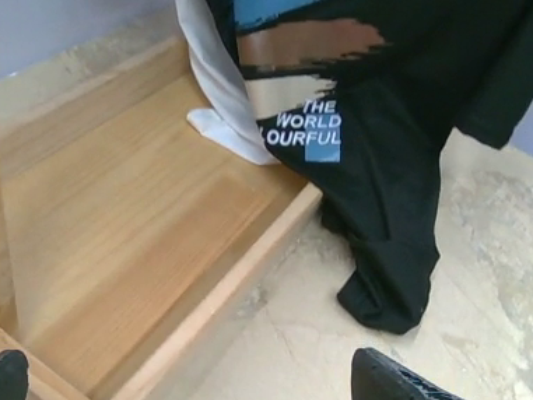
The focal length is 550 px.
1. Test item: indicate whether the low wooden tray at pixel (86, 238) is located left or right of the gripper.
left
2. How far forward must the end effector still travel before its fingertips draw level with the black cloth at pixel (411, 35) (cm)?
37.6 centimeters
3. Do I correct left or right to get aligned with the black cloth at pixel (411, 35)?
right
